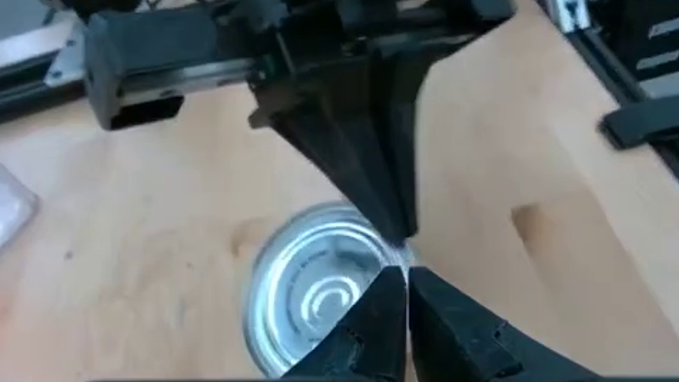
Q1. Checking: how far is pixel [162, 343] from my camera right now? Report lengths in cm. Number only.
A1. 26.3

Q2. Depth estimate for pixel [41, 193], please. Report lengths in cm. Number only.
A2. 38.1

Q3. i need the depth for pixel [564, 216]
Report lengths in cm. Number only.
A3. 24.2

Q4. How far away from the viewer does pixel [89, 75] sit? Report lengths in cm. Number only.
A4. 14.3

Q5. Could you estimate how far pixel [97, 197] is from the camera? Report lengths in cm. Number only.
A5. 35.8

Q6. What's the depth to pixel [433, 367]? Report lengths in cm. Number only.
A6. 8.0

Q7. Tell me the distance from the camera to pixel [662, 184]. Report lengths in cm. Number only.
A7. 23.8

